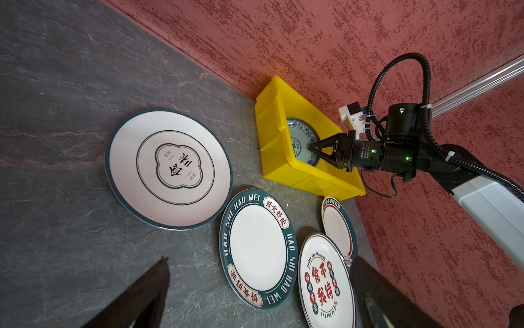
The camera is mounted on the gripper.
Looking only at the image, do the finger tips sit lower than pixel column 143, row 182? yes
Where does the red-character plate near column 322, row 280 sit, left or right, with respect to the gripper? right
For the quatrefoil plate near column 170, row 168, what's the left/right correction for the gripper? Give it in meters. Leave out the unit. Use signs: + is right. -0.136
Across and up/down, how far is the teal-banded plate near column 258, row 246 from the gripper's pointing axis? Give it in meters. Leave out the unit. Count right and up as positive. [-0.003, -0.184]
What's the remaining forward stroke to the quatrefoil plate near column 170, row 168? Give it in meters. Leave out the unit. 0.184
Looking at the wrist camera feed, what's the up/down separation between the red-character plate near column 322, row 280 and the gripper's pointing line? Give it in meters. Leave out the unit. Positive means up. -0.312
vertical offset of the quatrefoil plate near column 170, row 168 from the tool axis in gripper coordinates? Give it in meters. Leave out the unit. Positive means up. -0.045
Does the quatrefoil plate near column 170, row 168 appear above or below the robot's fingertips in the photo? above
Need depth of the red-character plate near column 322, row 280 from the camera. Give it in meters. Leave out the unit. 0.404
